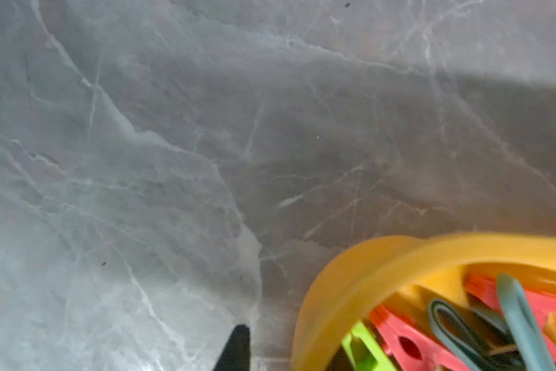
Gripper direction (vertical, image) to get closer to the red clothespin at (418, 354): down.
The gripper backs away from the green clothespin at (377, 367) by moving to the left.
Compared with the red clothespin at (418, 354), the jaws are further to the left in the image.
